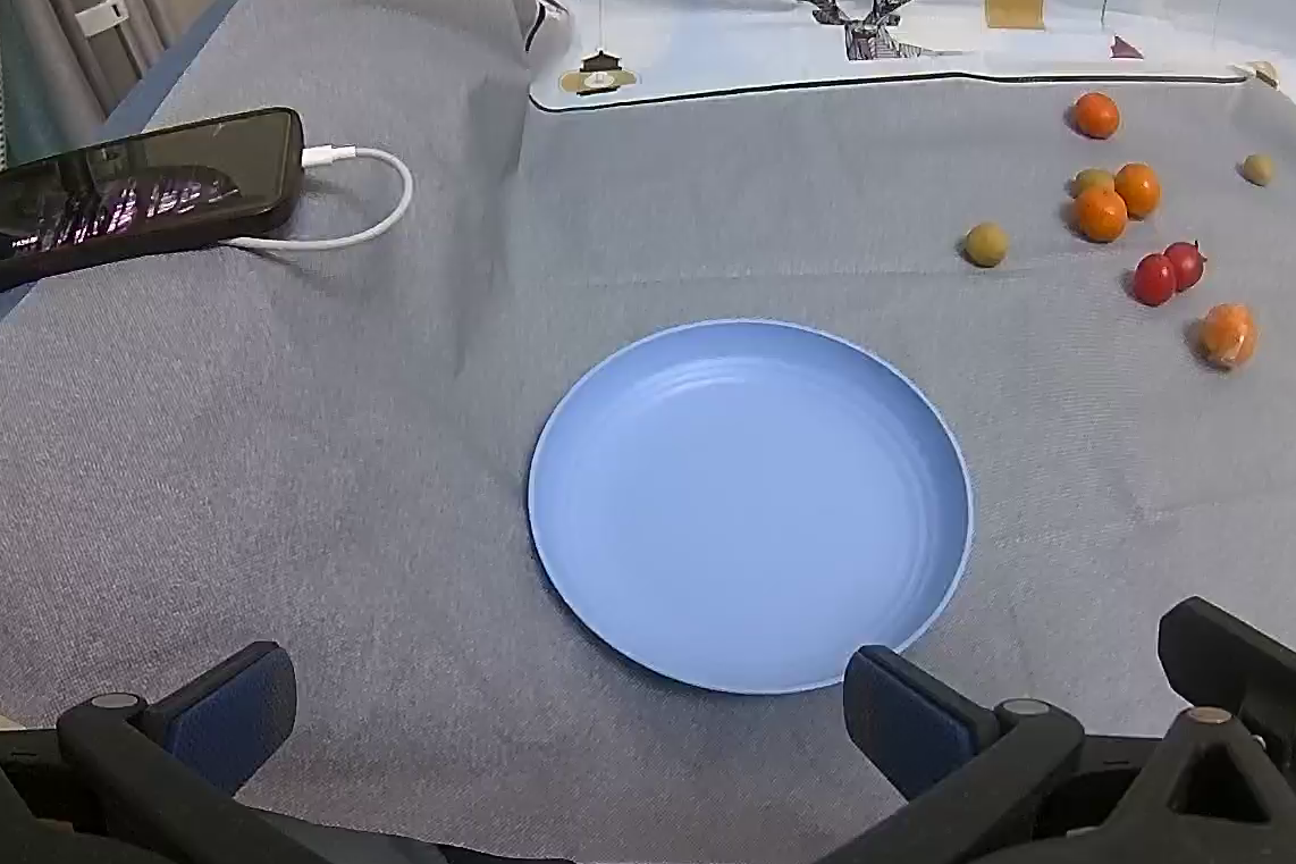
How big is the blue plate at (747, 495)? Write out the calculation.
True size ≈ 19.9 cm
Opposite edges: (529, 506), (972, 506)
Apparent size = 972 - 529 = 443 px
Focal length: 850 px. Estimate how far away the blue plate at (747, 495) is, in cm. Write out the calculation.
Distance from the camera = focal length · true size / apparent size = 850 · 19.9 / 443 = 38.2 cm
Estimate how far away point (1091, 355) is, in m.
0.424
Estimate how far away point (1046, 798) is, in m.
0.079
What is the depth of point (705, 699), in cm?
33.0
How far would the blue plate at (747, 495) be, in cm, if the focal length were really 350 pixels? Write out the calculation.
Distance from the camera = focal length · true size / apparent size = 350 · 19.9 / 443 = 15.7 cm
